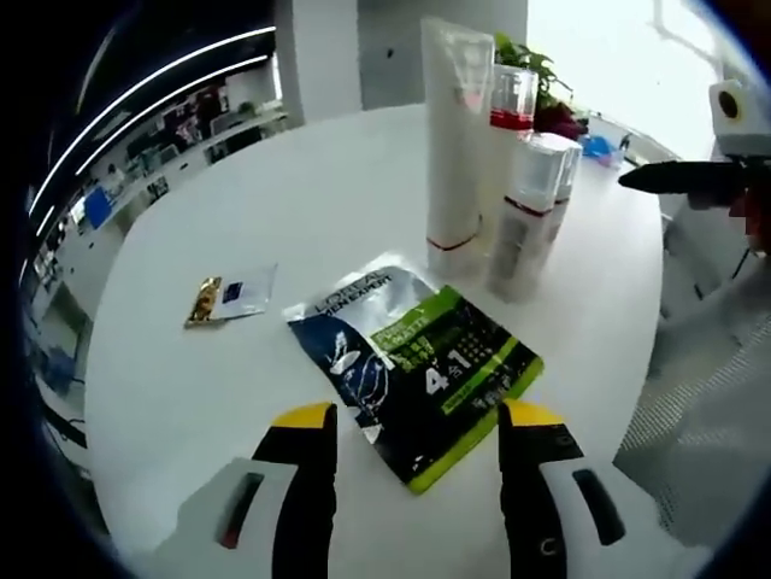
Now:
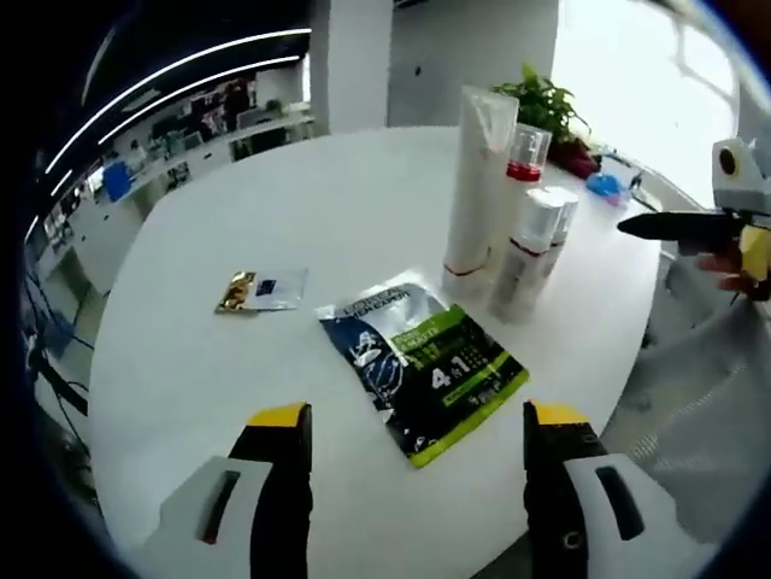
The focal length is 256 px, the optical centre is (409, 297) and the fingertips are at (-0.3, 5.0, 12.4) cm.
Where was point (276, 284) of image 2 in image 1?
[243, 287]
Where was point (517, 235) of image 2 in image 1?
[514, 193]
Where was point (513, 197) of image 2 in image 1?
[503, 147]
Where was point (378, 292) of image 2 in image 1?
[354, 281]
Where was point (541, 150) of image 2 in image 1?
[528, 94]
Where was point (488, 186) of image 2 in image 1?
[470, 140]
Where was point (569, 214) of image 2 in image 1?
[572, 163]
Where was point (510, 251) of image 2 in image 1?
[506, 214]
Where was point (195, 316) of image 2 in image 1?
[167, 333]
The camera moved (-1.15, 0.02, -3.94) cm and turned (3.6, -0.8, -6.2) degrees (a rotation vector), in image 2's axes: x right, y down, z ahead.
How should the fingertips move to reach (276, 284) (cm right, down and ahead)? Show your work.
Match in image 1: (243, 287)
Lens distortion: too large to triangulate
Depth: about 25.4 cm
Right of the camera: about -14.6 cm
Down from the camera: about -1.4 cm
Offset = (right, down, depth) - fingertips = (-14.6, -1.4, 25.4) - (-0.3, 5.0, 12.4) = (-14.3, -6.4, 13.0) cm
Would closing now pinch that exact spot? no
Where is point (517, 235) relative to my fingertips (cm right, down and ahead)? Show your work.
Match in image 1: (514, 193)
Lens distortion: too large to triangulate
Depth: about 17.5 cm
Right of the camera: about 8.0 cm
Down from the camera: about -4.6 cm
Offset = (right, down, depth) - fingertips = (8.0, -4.6, 17.5) - (-0.3, 5.0, 12.4) = (8.3, -9.6, 5.1) cm
Would closing now pinch that exact spot? no
